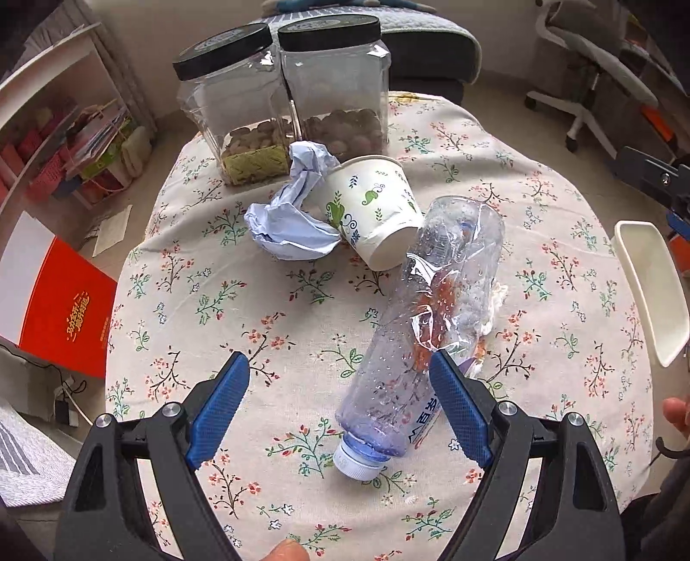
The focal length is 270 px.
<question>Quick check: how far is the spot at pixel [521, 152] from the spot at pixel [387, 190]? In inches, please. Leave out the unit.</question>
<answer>31.4</answer>
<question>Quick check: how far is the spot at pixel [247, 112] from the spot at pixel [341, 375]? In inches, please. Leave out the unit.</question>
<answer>9.2</answer>
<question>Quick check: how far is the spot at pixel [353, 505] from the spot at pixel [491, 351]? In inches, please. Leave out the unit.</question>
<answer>6.0</answer>
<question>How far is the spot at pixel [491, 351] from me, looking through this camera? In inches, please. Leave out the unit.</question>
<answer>6.9</answer>
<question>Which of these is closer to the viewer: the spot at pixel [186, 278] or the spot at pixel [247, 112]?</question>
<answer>spot at pixel [247, 112]</answer>
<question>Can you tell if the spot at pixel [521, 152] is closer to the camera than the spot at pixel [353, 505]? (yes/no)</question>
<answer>no</answer>
